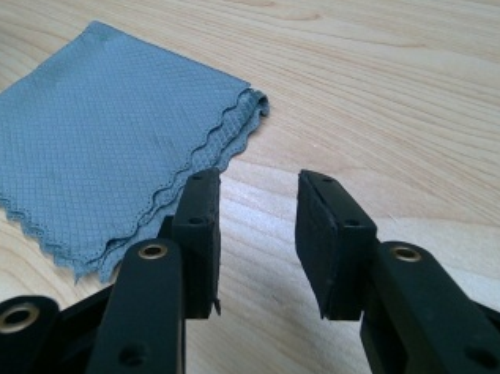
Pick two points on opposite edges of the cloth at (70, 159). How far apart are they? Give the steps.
Actual size ≈ 12.5 cm
Edge pixels: (9, 219), (179, 55)
Apparent size = √((179 − 9)² + (219 − 55)²) = 236 px
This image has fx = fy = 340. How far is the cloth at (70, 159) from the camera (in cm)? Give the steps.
Depth = focal length × actual size ÷ apparent size = 340 × 12.5 ÷ 236 = 18.0 cm
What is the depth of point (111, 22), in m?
0.236
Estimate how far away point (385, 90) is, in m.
0.177
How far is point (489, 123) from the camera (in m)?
0.159
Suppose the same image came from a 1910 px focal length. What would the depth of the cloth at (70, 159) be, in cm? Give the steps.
Depth = focal length × actual size ÷ apparent size = 1910 × 12.5 ÷ 236 = 101.2 cm
